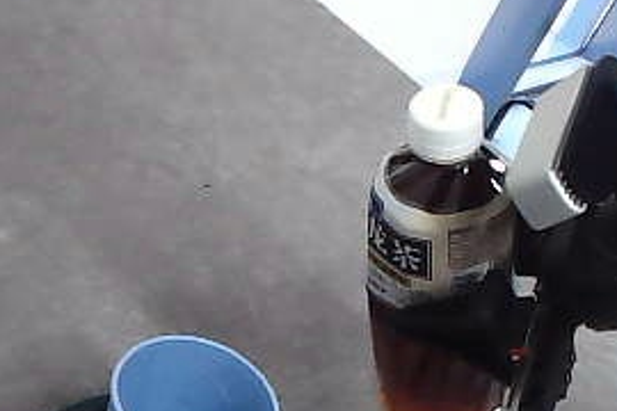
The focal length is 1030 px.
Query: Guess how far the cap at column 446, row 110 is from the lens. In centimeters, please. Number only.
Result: 45.4
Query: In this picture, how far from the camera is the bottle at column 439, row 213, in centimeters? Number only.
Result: 46.8
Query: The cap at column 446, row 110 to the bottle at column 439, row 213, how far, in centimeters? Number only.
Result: 4.6
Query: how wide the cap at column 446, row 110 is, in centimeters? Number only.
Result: 3.3
